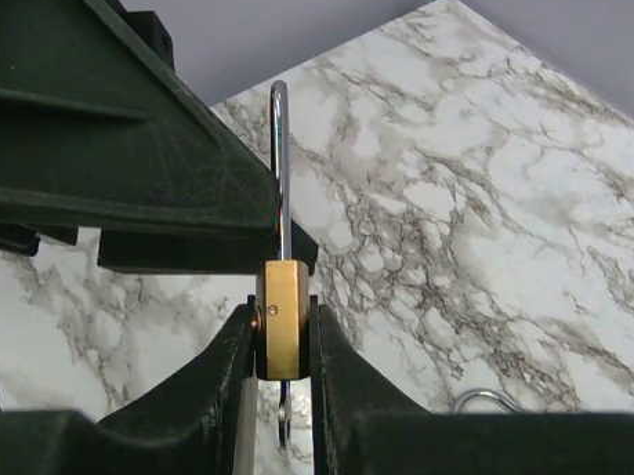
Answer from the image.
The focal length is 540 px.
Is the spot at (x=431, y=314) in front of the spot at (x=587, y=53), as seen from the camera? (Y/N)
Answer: Y
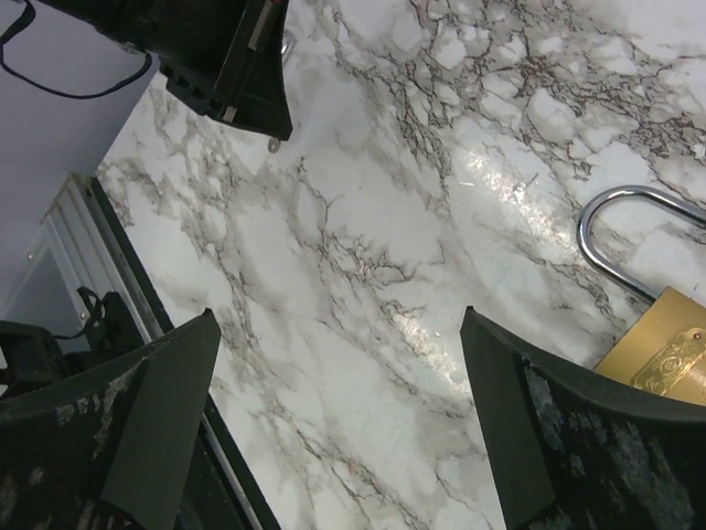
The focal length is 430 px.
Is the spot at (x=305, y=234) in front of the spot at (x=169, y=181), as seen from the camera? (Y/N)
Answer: Y
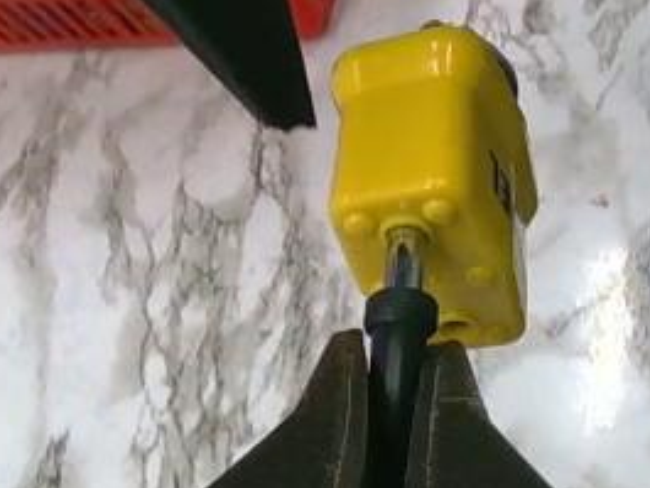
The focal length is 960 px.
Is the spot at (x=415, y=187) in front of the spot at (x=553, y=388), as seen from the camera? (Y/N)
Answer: Y
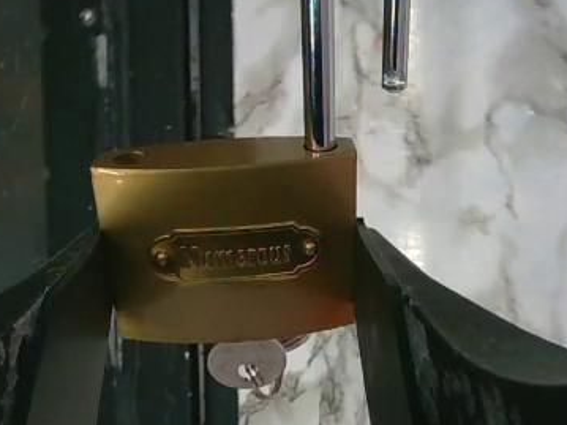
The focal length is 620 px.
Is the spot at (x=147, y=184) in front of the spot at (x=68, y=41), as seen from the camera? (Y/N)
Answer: Y
